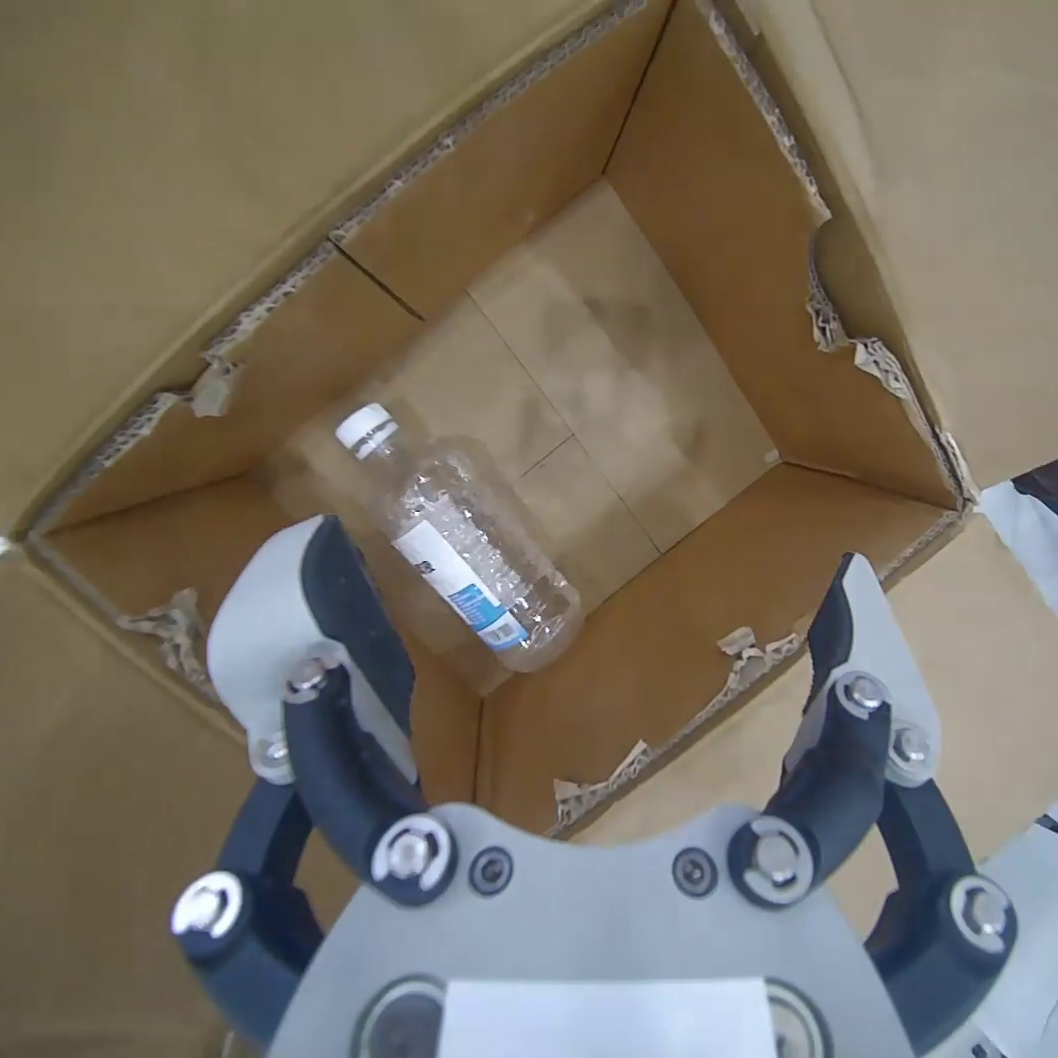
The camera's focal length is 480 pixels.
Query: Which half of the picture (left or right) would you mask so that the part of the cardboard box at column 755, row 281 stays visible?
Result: left
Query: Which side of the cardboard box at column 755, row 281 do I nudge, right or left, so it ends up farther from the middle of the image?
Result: left
